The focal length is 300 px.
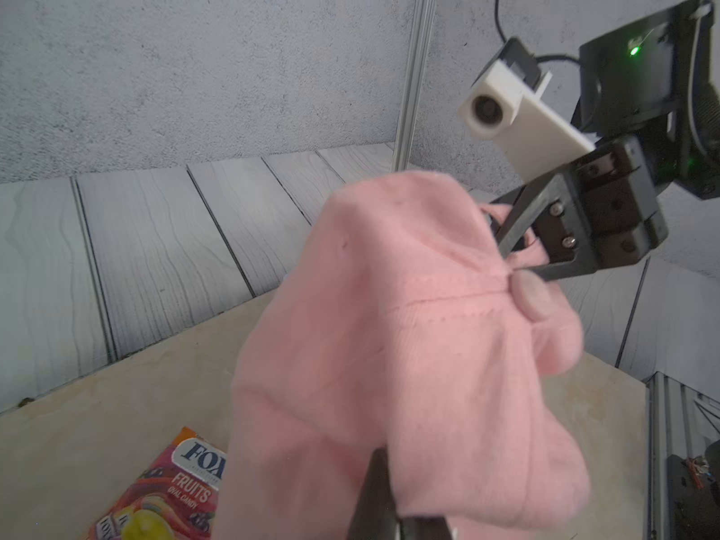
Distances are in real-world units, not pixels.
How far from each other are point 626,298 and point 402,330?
71.2 centimetres

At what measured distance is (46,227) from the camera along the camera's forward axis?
0.388 metres

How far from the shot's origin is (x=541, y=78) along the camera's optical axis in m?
0.178

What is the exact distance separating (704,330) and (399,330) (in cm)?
74.9

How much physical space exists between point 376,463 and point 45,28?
478 millimetres

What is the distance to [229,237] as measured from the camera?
0.552 m

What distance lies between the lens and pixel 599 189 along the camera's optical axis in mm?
161

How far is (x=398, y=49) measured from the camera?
0.664 metres

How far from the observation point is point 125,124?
1.336 ft

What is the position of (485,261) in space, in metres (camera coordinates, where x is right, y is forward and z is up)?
(0.040, 0.091, 0.002)

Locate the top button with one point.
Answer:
[533, 295]

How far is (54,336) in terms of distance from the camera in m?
0.422

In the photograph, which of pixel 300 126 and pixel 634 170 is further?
pixel 300 126

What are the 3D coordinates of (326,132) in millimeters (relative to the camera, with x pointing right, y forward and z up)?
(-62, 621, 253)

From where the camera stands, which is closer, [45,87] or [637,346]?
[45,87]

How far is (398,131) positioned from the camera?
0.760 meters

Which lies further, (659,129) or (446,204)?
(659,129)

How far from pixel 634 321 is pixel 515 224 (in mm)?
630
